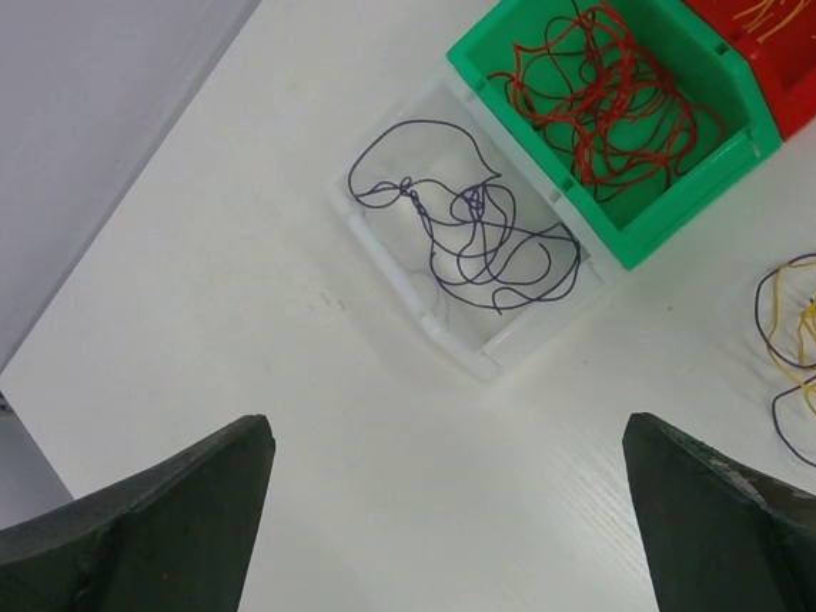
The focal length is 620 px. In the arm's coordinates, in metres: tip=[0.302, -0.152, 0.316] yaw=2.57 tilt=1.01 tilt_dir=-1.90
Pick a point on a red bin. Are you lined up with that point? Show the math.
Red bin: pixel (812, 43)
Where the gripper would land, going straight down: (605, 401)
Offset right in the image ≈ 0.137 m
Offset up in the image ≈ 0.229 m
Image right, in the arm's axes = (cos(yaw), sin(yaw)) = (cos(2.57), sin(2.57)) = (-0.841, 0.541)
Image up, in the arm's axes = (-sin(yaw), cos(yaw)) = (-0.541, -0.841)
Move = offset right * image right + offset up * image up = 0.137 * (-0.841, 0.541) + 0.229 * (-0.541, -0.841) = (-0.239, -0.118) m
New position = tip + move = (0.302, -0.152) + (-0.239, -0.118) = (0.063, -0.270) m
Distance to move = sqrt((-0.239)^2 + (-0.118)^2) = 0.267 m
Lined up (within 0.02 m)? 0.267 >= 0.02, so no
